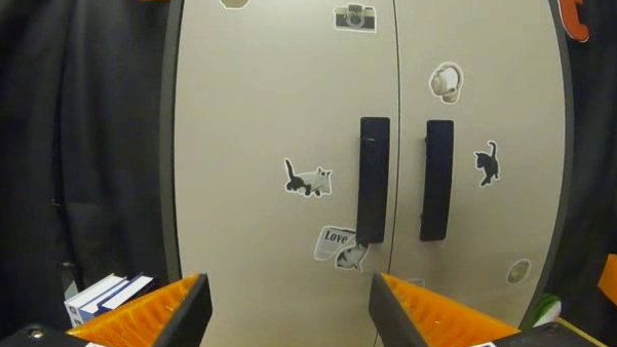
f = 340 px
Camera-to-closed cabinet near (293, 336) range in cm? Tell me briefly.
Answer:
About 36.9cm.
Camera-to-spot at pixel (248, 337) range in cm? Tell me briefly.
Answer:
About 36.9cm.
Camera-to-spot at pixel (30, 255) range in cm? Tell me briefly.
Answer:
About 52.5cm.
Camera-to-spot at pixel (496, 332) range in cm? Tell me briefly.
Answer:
About 8.9cm.
